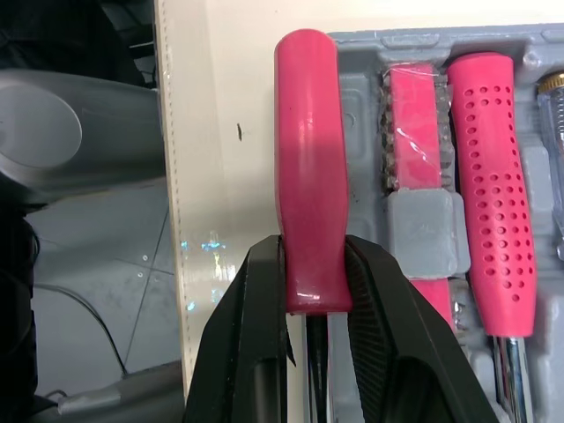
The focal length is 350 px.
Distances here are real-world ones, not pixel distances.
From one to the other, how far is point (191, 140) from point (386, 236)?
0.08 metres

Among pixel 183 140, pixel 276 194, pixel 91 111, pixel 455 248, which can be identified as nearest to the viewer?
pixel 276 194

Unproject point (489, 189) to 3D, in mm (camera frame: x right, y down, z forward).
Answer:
(70, -5, 117)

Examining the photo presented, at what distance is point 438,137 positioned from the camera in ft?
0.40

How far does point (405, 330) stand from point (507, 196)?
0.260ft

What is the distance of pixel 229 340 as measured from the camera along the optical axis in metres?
0.06

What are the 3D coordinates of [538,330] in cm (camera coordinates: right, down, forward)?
(8.8, 4.3, 11.7)

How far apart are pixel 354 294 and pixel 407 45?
0.09 meters

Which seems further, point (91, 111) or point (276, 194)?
point (91, 111)

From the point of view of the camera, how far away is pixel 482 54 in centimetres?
12.3

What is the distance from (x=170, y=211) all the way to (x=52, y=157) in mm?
141

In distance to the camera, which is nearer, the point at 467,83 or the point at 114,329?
the point at 467,83

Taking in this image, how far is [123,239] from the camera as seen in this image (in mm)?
773

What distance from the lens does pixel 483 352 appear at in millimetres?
119

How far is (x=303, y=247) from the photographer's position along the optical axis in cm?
8.6

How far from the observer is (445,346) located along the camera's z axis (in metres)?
0.06

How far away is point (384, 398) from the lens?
0.208 feet

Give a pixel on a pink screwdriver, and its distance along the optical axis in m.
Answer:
(493, 176), 0.119 m
